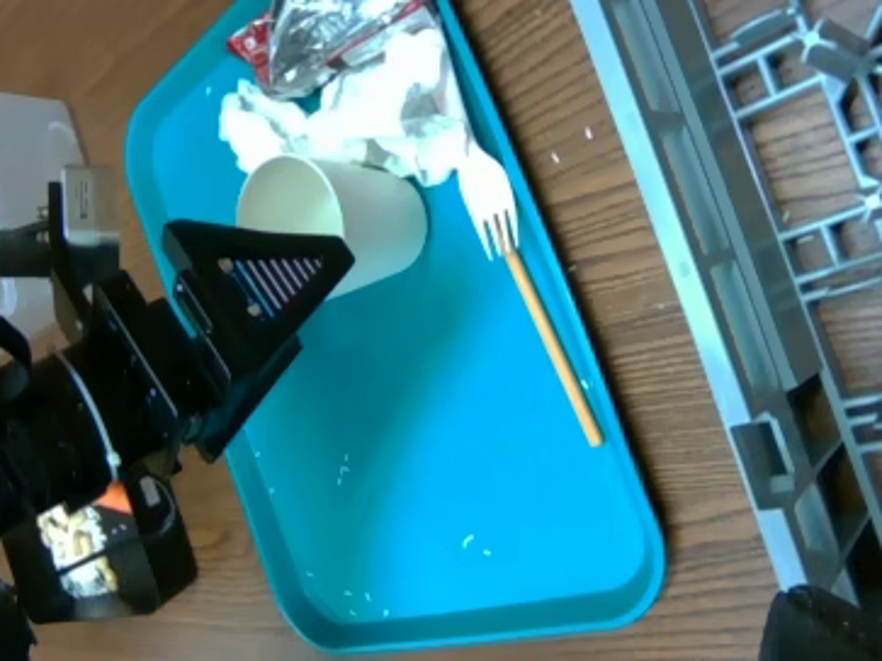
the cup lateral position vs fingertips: left 4.7 centimetres
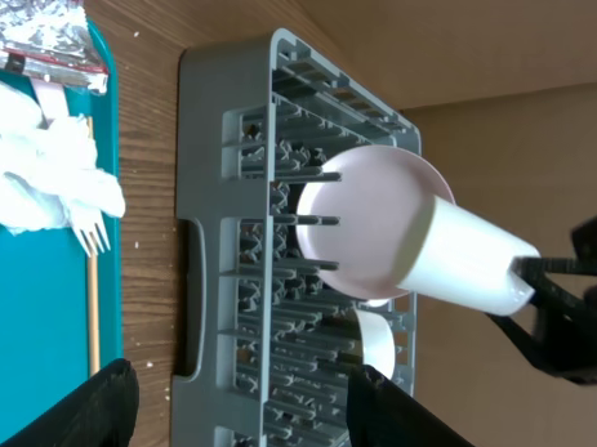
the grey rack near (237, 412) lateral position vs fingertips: left 0.5 centimetres
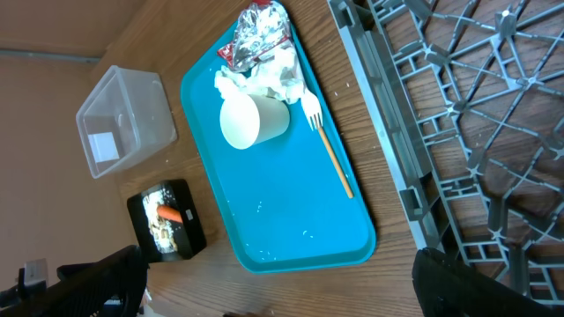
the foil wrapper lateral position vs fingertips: left 2.6 centimetres
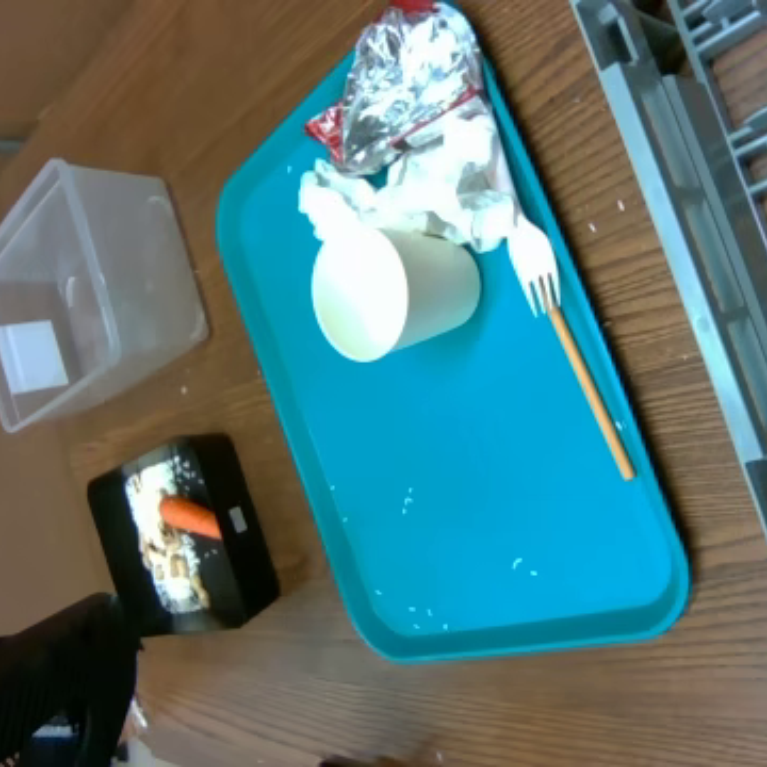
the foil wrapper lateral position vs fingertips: left 2.6 centimetres
